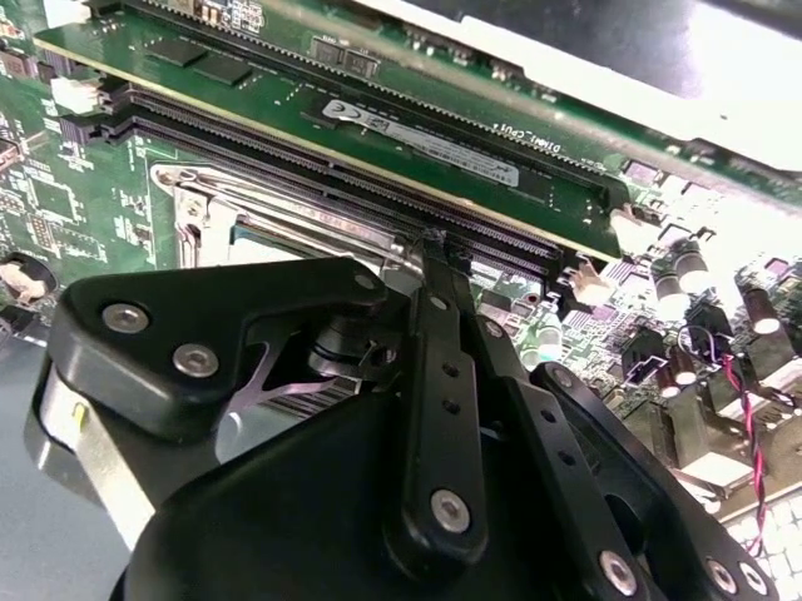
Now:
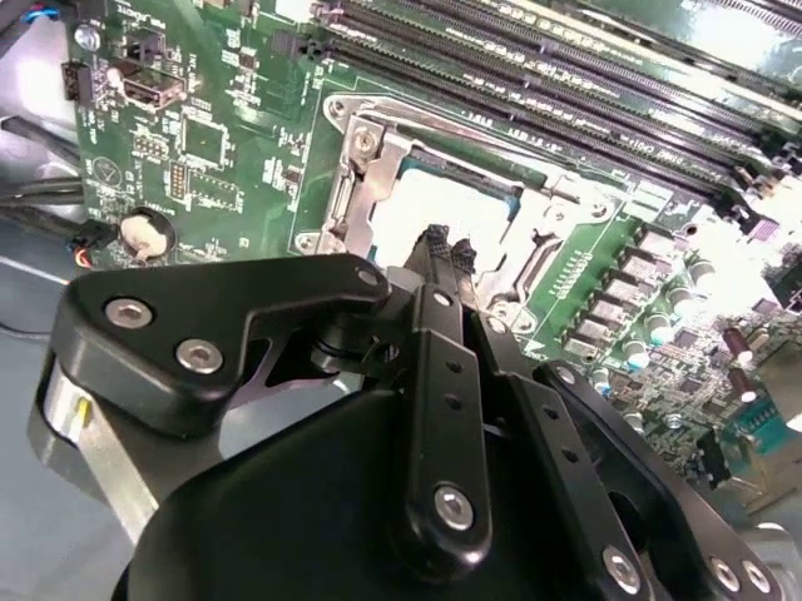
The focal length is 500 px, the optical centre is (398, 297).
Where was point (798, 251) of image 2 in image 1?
[641, 323]
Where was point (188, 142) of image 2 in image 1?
[39, 198]
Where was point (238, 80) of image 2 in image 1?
[67, 146]
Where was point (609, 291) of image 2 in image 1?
hidden
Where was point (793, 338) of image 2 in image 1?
[651, 399]
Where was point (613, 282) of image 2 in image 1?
hidden
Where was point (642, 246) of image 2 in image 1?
hidden
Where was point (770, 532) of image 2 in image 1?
hidden
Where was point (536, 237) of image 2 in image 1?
hidden
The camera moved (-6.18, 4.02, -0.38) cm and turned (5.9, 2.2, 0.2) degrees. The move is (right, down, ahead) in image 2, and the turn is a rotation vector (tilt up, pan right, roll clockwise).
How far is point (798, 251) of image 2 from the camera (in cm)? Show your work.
In image 1: (641, 323)
Lens distortion: small
Corrected for the turn = (641, 323) rotated by (-5.9, -2.2, -0.2) degrees = (620, 373)
Disparity in x = 620 - 798 = -178 px
Pixels from centre = 620 - 398 = 222 px
Depth = (focal length * move right - pixels from centre * move ahead) / disparity = (500 * (-6.18) - 222 * (-0.38)) / (-178) = (-3090 - (-84.36)) / (-178) = -3005.64 / (-178) = 16.9 cm
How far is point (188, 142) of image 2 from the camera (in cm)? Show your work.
In image 1: (39, 198)
Lens distortion: small
Corrected for the turn = (39, 198) rotated by (-5.9, -2.2, -0.2) degrees = (15, 250)
Disparity in x = 15 - 188 = -173 px
Pixels from centre = 15 - 398 = -383 px
Depth = (focal length * move right - pixels from centre * move ahead) / disparity = (500 * (-6.18) - (-383) * (-0.38)) / (-173) = (-3090 - 145.54) / (-173) = -3235.54 / (-173) = 18.7 cm
